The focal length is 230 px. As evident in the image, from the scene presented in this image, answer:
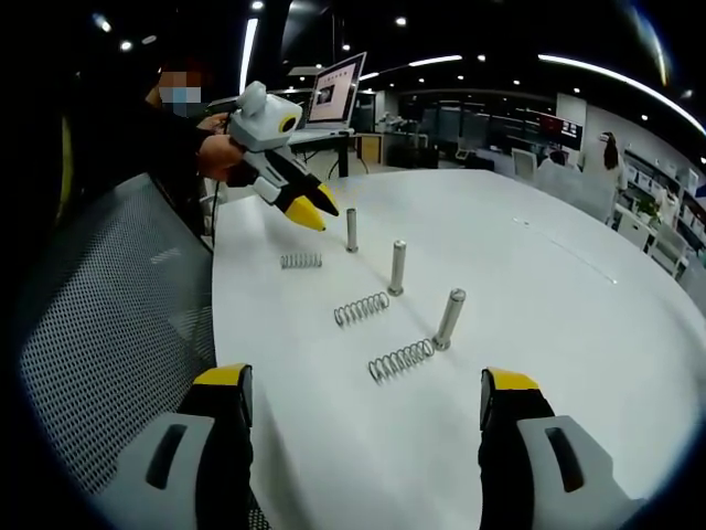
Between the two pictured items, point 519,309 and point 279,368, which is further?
point 519,309

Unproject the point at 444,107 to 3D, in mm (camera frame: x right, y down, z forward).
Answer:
(1797, -3529, 3986)

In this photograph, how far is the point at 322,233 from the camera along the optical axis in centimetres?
36.4

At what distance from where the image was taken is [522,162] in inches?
69.82

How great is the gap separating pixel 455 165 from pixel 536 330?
15.620 ft

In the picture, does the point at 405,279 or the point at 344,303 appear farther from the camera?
the point at 405,279

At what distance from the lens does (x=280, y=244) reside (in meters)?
0.335

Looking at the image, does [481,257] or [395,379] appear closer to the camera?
[395,379]

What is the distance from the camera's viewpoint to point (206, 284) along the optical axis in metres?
0.270

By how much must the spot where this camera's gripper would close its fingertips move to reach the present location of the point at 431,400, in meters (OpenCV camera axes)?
(0.047, 0.033, 0.020)

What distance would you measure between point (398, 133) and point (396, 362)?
15.901 ft

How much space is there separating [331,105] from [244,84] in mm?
5430

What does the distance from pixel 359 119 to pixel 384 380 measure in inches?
210.90

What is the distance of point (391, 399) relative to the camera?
14.8 centimetres

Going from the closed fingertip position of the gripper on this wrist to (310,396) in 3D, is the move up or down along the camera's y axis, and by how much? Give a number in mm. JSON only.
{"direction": "down", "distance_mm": 31}

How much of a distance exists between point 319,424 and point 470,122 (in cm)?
526.7

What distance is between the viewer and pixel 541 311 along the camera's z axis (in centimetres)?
21.0

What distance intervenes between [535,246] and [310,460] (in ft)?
1.479

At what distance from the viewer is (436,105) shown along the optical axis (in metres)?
4.064

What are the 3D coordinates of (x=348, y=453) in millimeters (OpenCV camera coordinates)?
(-9, 117, 114)

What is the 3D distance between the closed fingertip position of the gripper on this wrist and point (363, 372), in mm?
46

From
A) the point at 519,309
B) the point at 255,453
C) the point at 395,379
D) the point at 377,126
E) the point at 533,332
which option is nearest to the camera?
the point at 255,453

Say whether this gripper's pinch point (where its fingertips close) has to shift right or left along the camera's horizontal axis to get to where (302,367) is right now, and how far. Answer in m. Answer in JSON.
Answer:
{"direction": "left", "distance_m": 0.051}

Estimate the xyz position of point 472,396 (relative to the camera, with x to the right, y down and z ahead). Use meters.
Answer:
(0.084, 0.096, 0.143)

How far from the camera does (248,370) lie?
4.07 inches

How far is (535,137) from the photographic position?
2901mm

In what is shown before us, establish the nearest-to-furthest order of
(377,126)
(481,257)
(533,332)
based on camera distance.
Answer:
(533,332), (481,257), (377,126)
